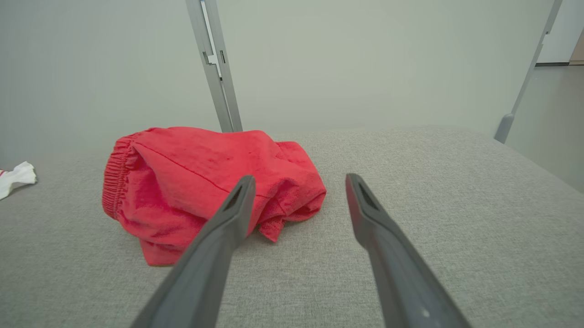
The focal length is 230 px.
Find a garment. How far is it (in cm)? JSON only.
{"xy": [196, 182], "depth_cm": 19.8}
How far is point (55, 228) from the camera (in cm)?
25.9
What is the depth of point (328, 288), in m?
0.183
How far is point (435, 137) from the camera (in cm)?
39.5
